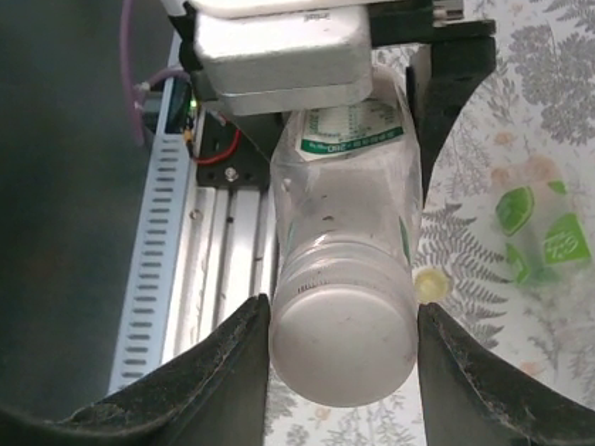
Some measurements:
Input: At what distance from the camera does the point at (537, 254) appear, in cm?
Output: about 43.4 centimetres
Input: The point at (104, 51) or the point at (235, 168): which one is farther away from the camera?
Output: the point at (104, 51)
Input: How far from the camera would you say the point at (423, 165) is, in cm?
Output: about 25.2 centimetres
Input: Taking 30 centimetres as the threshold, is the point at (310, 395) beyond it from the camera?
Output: no
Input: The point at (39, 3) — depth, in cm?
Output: about 67.1 centimetres
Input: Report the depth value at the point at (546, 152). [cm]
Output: about 53.3 centimetres
